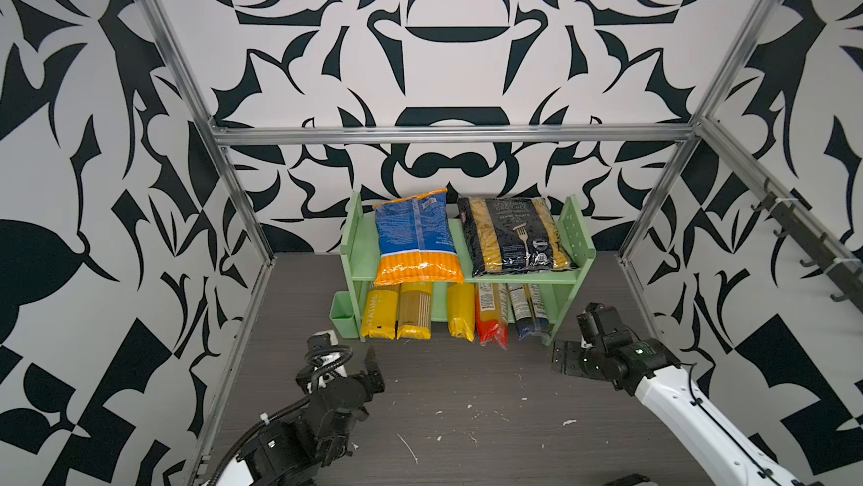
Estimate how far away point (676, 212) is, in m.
1.045
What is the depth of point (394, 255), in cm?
77.9
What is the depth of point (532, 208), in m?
0.883
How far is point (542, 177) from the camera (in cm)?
107.1
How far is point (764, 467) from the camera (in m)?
0.422
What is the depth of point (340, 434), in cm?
52.4
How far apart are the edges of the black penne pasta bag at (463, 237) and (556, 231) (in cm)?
19.9
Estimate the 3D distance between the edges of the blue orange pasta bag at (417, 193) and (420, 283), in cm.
25.4
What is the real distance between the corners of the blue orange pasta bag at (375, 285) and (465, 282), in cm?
18.7
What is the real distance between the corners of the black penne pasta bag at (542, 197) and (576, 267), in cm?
22.0
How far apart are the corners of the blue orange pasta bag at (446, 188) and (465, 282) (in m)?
0.265
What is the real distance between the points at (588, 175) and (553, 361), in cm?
59.4
